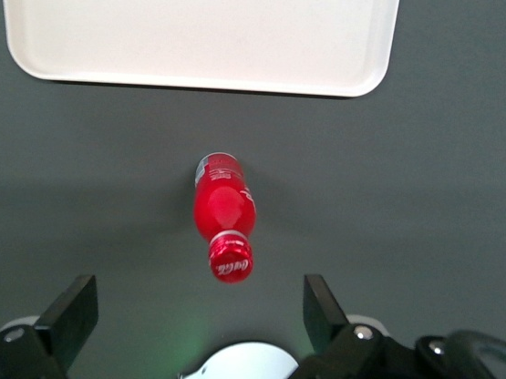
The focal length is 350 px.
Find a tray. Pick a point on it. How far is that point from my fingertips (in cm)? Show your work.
Where the fingertips would meet: at (196, 281), depth: about 15.5 cm
Tray: at (196, 15), depth: about 34.9 cm
Ahead = object depth - fingertip depth = 34.9 - 15.5 = 19.4 cm
Right of the fingertips: about -1.2 cm
Down from the fingertips: about -19.9 cm
Total distance = sqrt(ahead^2 + right^2 + down^2) = sqrt(19.4^2 + (-1.2)^2 + (-19.9)^2) = 27.8 cm
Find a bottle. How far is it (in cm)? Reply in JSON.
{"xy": [224, 211], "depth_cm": 25.6}
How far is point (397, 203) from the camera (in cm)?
42.0
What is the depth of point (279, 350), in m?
0.450
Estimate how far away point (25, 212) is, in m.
0.394
